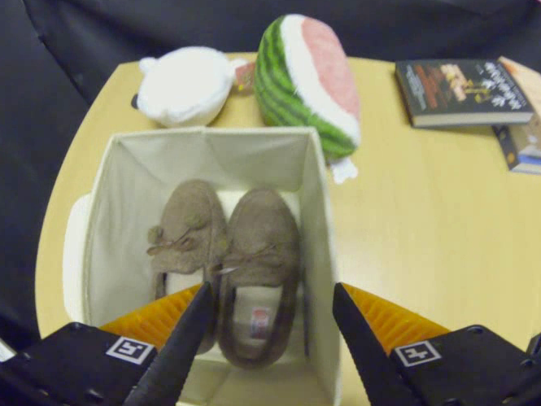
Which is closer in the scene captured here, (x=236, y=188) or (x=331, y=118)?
(x=331, y=118)

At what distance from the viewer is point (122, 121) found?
442 millimetres

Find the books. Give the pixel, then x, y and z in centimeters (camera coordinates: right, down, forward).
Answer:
(490, 101), at (40.1, -19.8, 31.3)

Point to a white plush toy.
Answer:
[185,84]

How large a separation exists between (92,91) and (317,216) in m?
0.926

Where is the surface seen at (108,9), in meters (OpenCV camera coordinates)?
(-0.449, -0.556, 0.387)

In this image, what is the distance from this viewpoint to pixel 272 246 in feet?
0.888

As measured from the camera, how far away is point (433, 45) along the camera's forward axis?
1.585 feet

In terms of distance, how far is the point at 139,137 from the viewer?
0.221 metres

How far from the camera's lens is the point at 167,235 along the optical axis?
27.8cm

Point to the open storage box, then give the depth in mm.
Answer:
[214,158], 261 mm

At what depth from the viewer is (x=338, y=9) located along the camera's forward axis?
433 millimetres

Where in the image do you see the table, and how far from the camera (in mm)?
[457,235], 327 mm

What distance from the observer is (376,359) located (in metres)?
0.077

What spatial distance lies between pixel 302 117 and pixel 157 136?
0.577 ft

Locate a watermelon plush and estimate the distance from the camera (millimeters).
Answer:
[307,84], 288 millimeters

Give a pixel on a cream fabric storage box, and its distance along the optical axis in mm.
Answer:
[123, 203], 238 mm

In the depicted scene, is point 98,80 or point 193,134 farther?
point 98,80

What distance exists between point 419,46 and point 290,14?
36.7 centimetres

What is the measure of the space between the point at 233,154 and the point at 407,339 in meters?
0.227

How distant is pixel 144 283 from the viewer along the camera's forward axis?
0.261 m

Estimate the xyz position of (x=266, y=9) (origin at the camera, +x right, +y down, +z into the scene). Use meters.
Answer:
(-0.019, -0.515, 0.451)

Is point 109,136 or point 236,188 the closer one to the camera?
point 236,188
